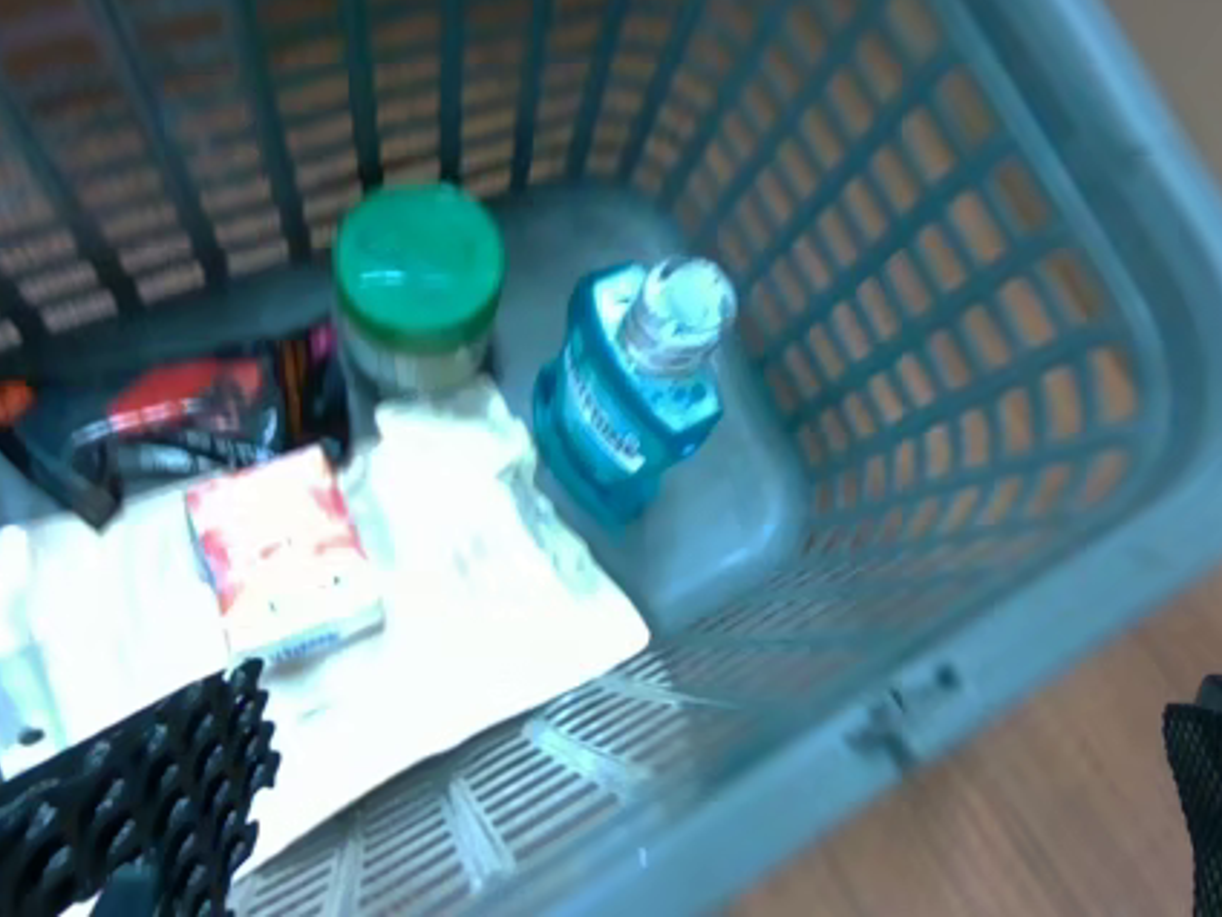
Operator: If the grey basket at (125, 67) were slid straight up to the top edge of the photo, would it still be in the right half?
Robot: No.
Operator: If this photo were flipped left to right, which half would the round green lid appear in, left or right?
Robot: Right.
